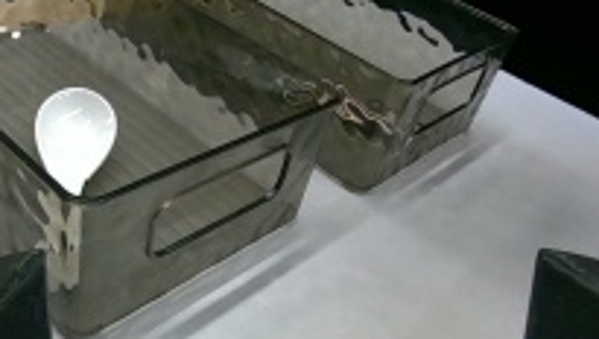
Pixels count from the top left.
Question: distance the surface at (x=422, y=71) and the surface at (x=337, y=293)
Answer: It's about 239 millimetres.

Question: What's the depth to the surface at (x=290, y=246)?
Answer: The depth is 331 millimetres.

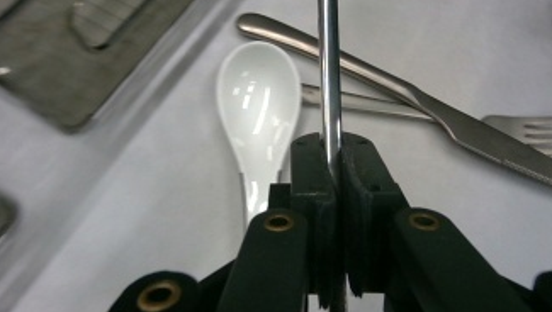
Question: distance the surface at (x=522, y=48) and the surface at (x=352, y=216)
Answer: It's about 209 millimetres.

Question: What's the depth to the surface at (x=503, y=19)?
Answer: The depth is 225 millimetres.

